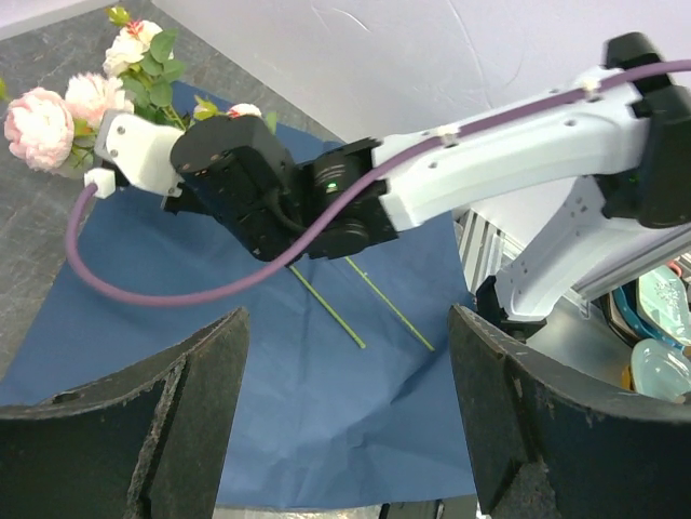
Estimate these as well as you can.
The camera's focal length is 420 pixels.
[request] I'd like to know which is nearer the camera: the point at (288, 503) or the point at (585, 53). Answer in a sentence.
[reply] That's the point at (288, 503).
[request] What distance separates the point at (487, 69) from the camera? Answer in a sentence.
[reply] It's roughly 65.8 cm from the lens.
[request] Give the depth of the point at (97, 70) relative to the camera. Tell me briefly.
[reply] Maybe 59.0 cm.
